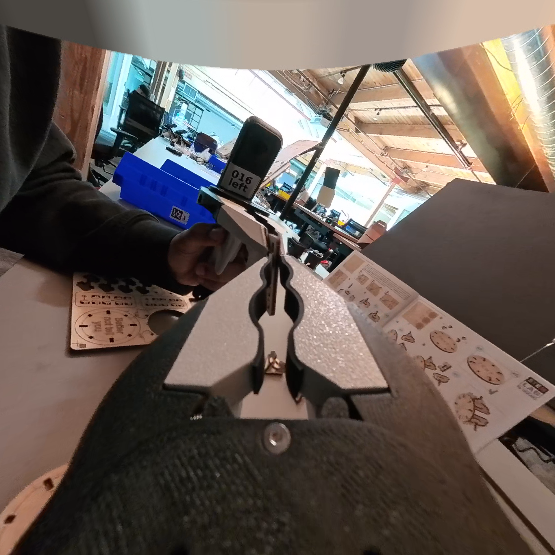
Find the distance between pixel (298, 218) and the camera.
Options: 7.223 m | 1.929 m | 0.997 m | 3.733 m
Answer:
3.733 m
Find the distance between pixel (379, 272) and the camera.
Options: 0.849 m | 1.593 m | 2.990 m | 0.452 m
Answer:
0.452 m
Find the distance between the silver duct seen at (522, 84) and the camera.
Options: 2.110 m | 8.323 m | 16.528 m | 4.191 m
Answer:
2.110 m
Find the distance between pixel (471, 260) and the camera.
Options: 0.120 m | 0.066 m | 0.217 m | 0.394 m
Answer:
0.394 m
